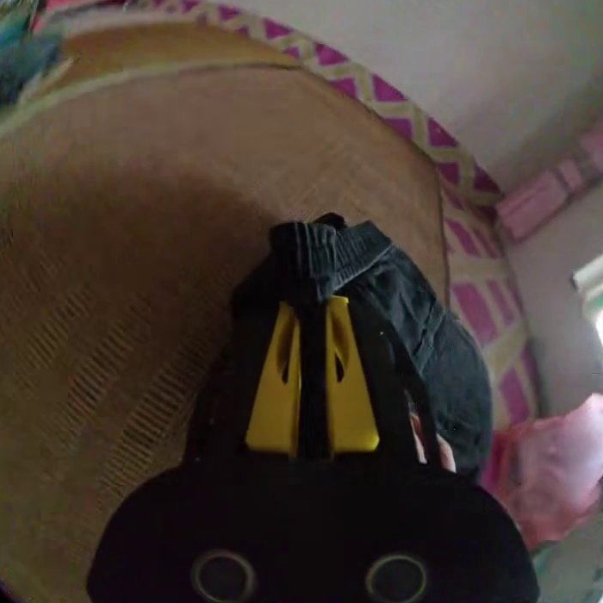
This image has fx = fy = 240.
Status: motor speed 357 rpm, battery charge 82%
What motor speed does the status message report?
357 rpm
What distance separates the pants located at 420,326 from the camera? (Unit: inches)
Maybe 16 inches.
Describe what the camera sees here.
A black gripper with yellow jaws is holding a dark garment with a gathered waistband over a tan woven mat. Pink and cream patterned fabric shows around the edge of the mat, next to a pale wall. A bright spot of light comes in at the right side.
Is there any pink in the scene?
Yes, there is pink fabric in the scene.
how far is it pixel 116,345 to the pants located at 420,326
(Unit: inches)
Around 17 inches, point to point.
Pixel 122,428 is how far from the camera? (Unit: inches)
The camera is 8 inches from pixel 122,428.
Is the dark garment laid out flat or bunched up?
It is bunched up.
